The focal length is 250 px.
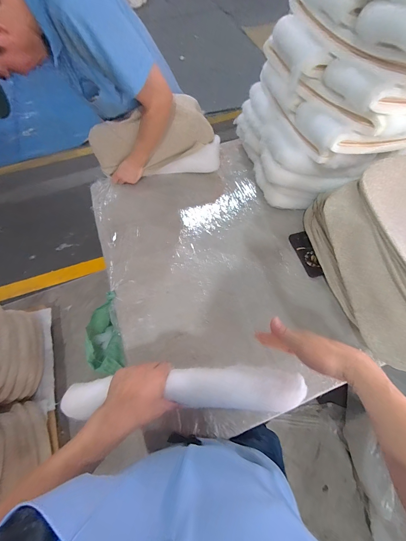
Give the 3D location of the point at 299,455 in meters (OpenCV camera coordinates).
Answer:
(0.451, 0.865, 1.159)

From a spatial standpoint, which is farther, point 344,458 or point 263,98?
point 344,458

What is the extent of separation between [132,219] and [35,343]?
0.910 metres

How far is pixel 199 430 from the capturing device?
58.7 cm

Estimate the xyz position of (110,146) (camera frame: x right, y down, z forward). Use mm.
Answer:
(-343, -458, 919)

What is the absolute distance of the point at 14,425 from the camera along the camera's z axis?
1.040 meters

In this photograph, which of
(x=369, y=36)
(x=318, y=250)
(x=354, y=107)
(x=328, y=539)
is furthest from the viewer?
(x=328, y=539)

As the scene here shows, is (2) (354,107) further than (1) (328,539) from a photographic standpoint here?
No

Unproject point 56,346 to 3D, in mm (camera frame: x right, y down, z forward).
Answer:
(-818, 424, 1384)

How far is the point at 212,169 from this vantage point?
970 mm

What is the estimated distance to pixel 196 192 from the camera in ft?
3.190

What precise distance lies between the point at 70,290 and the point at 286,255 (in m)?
1.456

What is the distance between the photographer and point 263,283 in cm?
75.6

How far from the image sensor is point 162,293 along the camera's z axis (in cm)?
75.8

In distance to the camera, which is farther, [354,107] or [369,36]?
[354,107]

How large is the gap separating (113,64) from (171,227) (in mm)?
466

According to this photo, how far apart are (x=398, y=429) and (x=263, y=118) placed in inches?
35.45

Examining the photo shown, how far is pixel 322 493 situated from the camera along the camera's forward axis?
108.1 cm

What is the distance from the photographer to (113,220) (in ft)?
2.997

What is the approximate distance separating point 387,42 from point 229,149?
640mm

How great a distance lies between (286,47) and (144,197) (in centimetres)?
62.2

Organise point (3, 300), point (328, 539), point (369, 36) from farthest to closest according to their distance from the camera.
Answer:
point (3, 300) → point (328, 539) → point (369, 36)

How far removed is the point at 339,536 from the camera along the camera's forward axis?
1.020 metres
